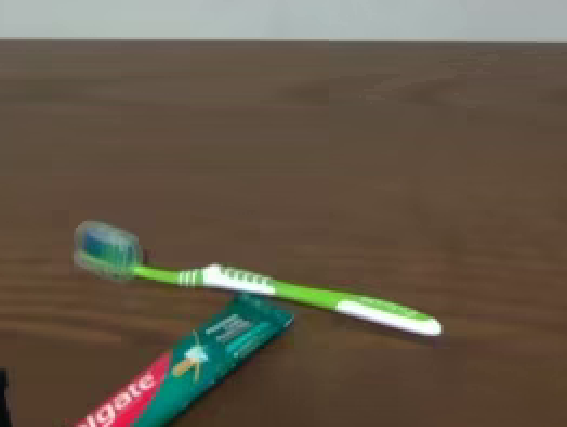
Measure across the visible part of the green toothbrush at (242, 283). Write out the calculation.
Real span ≈ 18.9 cm
Edges: (75, 242), (440, 333)
Apparent span = √((440 − 75)² + (333 − 242)²) = 376 px
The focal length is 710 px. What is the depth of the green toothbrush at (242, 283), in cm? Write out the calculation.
Distance from the camera = focal length × real span / apparent span = 710 × 18.9 / 376 = 35.7 cm
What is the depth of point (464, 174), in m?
0.44
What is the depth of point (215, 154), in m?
0.46
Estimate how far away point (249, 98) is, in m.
0.53
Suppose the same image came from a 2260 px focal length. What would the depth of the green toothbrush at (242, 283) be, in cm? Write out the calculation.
Distance from the camera = focal length × real span / apparent span = 2260 × 18.9 / 376 = 113.6 cm
